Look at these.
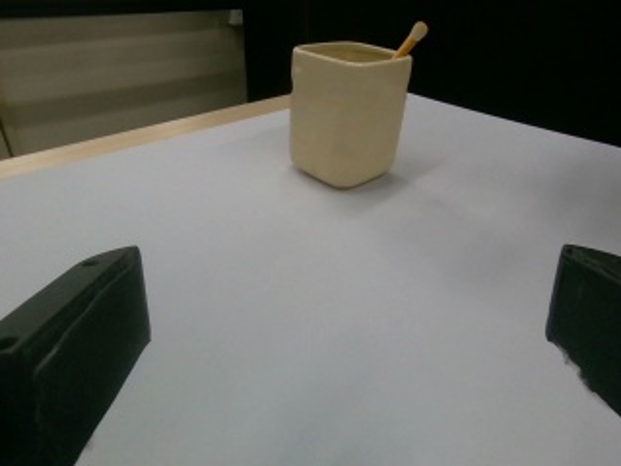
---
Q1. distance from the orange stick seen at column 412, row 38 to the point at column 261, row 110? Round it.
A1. Straight line: 0.32 m.

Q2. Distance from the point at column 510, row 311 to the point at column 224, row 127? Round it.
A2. ~0.37 m

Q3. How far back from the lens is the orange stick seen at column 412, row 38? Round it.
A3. Its depth is about 0.35 m.

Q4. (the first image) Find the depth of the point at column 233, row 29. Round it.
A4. Around 1.72 m.

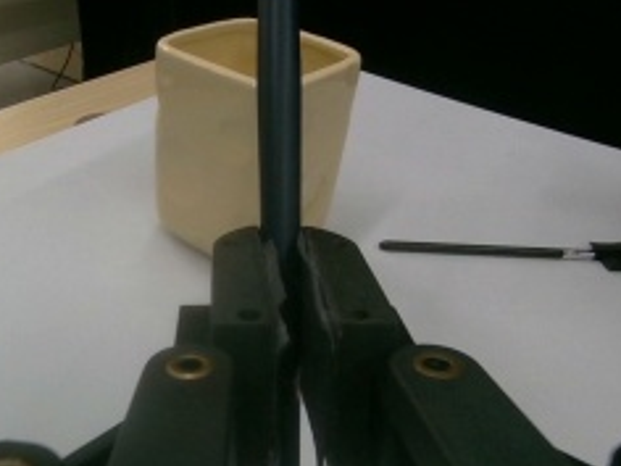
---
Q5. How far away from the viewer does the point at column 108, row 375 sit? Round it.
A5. 0.24 m or so.

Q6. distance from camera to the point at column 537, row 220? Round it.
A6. Maybe 0.41 m.

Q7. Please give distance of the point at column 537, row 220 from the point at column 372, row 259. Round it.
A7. About 0.14 m apart.

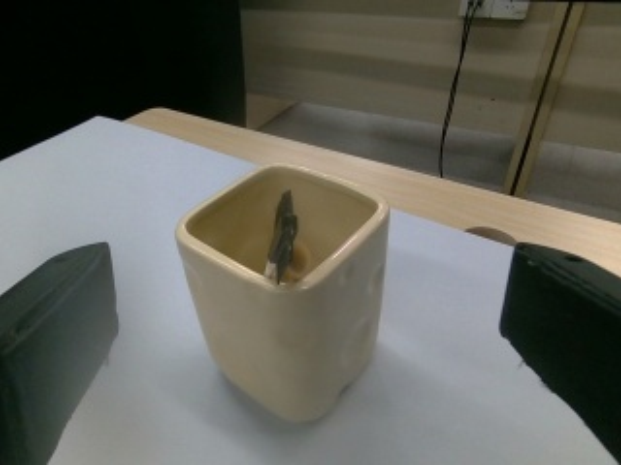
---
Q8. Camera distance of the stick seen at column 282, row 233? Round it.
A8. About 0.14 m from the camera.

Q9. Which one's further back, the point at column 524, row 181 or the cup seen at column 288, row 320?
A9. It's the point at column 524, row 181.

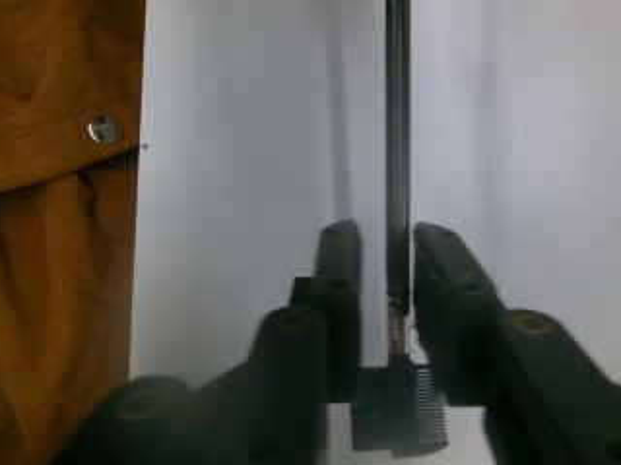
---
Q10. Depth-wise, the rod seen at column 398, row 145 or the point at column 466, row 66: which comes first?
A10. The rod seen at column 398, row 145 is nearer.

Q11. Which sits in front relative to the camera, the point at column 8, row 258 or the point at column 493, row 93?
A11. Looks like the point at column 493, row 93.

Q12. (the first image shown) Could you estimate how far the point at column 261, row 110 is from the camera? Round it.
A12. Depth: 0.63 m.

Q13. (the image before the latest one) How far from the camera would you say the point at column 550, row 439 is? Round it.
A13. About 0.23 m.

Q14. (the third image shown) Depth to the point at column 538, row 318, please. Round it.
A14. Around 0.08 m.

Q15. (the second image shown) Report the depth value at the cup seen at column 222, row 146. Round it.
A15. Somewhere near 0.27 m.

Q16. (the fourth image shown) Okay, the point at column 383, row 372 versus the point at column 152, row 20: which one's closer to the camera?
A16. Going with the point at column 383, row 372.

